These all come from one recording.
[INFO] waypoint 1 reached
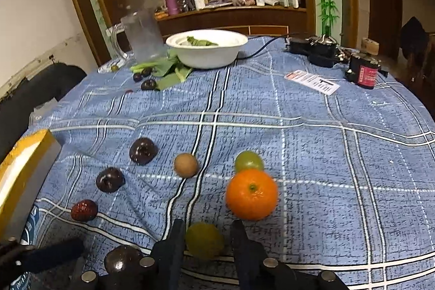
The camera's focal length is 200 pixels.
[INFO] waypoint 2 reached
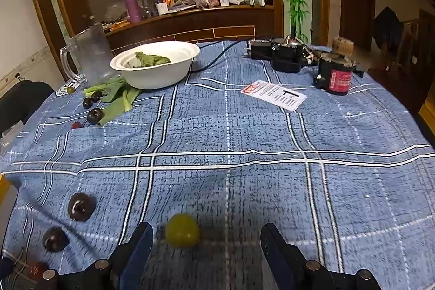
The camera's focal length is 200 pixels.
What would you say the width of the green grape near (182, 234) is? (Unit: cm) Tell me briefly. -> Width-wise, the green grape near (182, 234) comes in at 2.4 centimeters.
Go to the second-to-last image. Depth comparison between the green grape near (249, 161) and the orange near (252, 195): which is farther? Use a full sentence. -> Between the green grape near (249, 161) and the orange near (252, 195), the object deeper in the scene is the green grape.
